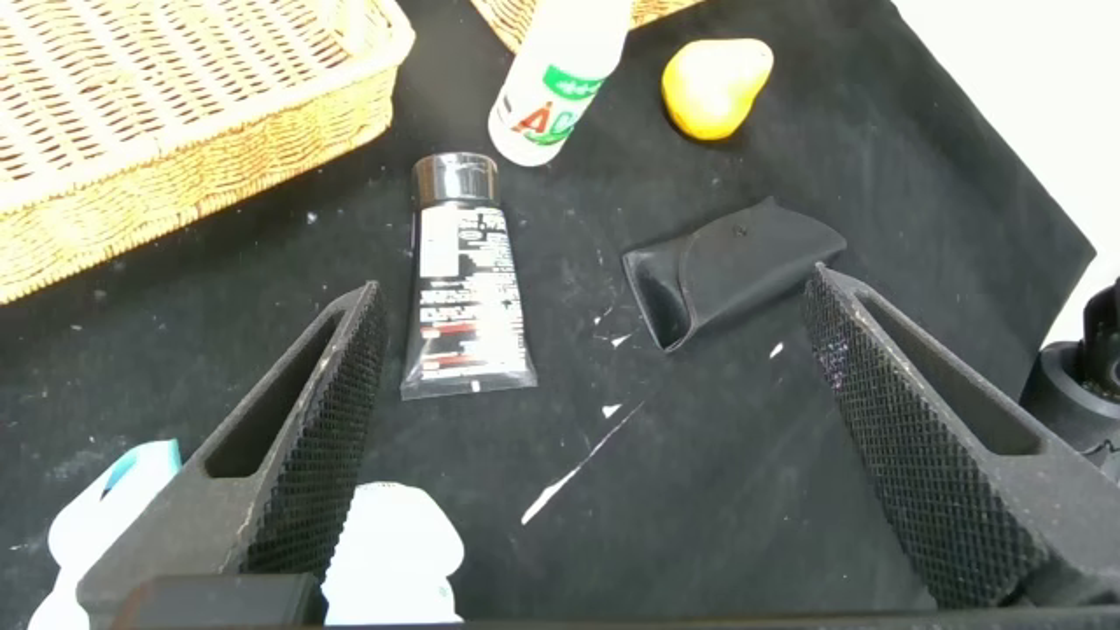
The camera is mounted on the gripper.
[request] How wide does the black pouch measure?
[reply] Looks like 6.4 centimetres.
